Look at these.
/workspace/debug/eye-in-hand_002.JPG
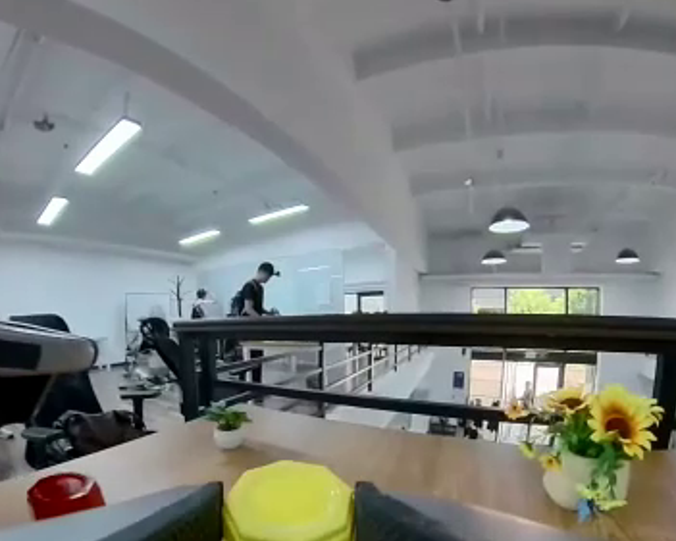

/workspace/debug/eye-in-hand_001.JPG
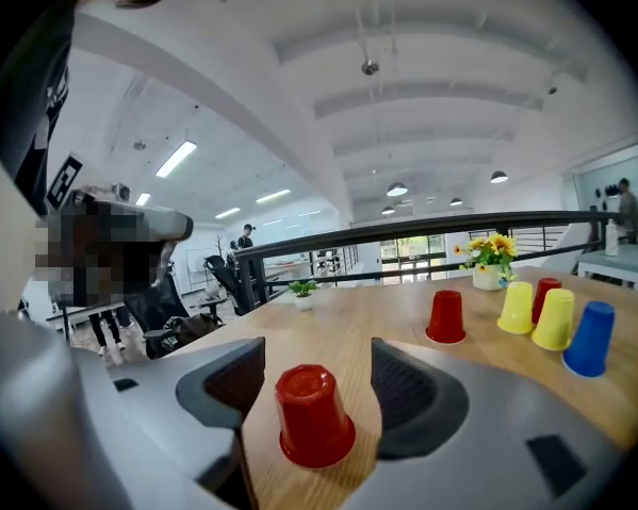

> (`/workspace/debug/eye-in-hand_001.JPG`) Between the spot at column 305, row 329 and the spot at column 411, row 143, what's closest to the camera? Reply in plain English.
Between the spot at column 305, row 329 and the spot at column 411, row 143, the one more in the foreground is the spot at column 305, row 329.
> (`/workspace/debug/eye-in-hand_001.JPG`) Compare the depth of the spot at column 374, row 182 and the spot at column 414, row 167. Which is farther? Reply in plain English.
Of the two, the spot at column 374, row 182 and the spot at column 414, row 167, the farther is the spot at column 374, row 182.
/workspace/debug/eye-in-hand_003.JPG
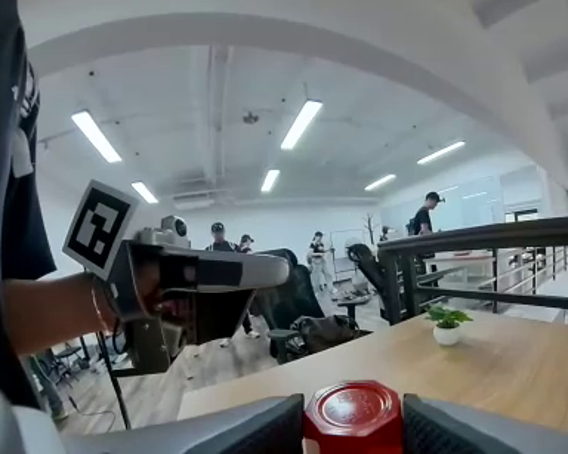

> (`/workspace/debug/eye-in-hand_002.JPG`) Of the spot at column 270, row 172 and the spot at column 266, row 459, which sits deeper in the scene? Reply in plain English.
Between the spot at column 270, row 172 and the spot at column 266, row 459, the object deeper in the scene is the spot at column 270, row 172.
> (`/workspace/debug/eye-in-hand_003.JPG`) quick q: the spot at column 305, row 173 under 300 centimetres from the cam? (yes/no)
No
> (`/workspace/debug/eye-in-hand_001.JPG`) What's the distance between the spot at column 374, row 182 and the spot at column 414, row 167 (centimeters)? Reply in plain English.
The actual distance between the spot at column 374, row 182 and the spot at column 414, row 167 is close to 154.4 centimetres.
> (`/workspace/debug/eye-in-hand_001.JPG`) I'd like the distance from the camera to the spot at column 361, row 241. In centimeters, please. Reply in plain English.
Seen from the camera, the spot at column 361, row 241 lies at a depth of 76.7 centimetres.
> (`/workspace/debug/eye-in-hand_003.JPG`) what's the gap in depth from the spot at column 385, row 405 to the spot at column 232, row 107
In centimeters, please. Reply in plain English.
The distance from the camera to the spot at column 232, row 107 exceeds that to the spot at column 385, row 405 by 366.0 centimetres.
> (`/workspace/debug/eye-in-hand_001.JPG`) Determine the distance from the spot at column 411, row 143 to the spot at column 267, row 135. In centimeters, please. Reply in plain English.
From the spot at column 411, row 143 to the spot at column 267, row 135 it is 402.3 centimetres.
